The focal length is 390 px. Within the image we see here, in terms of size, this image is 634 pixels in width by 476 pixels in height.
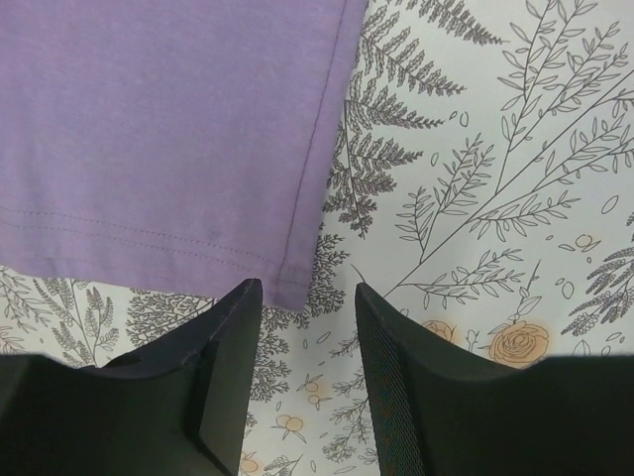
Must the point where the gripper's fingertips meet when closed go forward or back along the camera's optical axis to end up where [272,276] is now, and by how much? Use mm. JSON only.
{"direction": "forward", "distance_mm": 22}

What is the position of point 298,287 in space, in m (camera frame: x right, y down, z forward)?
(-0.005, 0.020, 0.173)

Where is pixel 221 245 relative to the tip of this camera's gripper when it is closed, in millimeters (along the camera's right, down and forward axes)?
(-36, -16, 17)

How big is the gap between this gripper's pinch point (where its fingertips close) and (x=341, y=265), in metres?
0.025

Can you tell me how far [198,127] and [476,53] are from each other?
0.330ft

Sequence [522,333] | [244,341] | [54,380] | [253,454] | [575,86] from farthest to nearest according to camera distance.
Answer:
[253,454], [522,333], [575,86], [244,341], [54,380]

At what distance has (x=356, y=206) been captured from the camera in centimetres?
15.5

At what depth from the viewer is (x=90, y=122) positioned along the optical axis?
14.6 centimetres

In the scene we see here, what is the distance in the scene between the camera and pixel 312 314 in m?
0.179

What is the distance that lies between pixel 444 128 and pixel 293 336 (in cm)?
11.3

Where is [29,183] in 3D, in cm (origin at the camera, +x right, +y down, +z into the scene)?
(-11.5, -2.4, 15.8)

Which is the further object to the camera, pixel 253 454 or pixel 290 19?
pixel 253 454

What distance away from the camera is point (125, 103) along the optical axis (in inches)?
5.59

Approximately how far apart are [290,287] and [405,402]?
10.9cm

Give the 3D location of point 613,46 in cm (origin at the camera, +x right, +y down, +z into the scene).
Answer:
(9.9, -6.4, 12.5)

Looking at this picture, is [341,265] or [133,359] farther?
[341,265]

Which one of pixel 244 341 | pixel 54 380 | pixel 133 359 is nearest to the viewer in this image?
pixel 54 380

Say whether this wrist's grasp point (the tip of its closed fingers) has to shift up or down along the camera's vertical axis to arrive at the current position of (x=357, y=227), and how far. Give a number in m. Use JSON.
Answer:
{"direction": "up", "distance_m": 0.024}

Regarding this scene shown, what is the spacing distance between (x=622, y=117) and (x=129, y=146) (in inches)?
7.09

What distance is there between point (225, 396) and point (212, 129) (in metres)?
0.097

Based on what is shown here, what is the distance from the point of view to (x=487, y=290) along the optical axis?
16.8 centimetres

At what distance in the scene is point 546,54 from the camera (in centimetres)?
12.7

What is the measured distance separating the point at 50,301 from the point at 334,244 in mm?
140

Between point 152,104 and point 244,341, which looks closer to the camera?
point 244,341

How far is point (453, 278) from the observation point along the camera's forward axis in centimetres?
16.7

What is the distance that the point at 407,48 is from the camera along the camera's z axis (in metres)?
0.129

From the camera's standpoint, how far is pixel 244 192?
0.508 feet
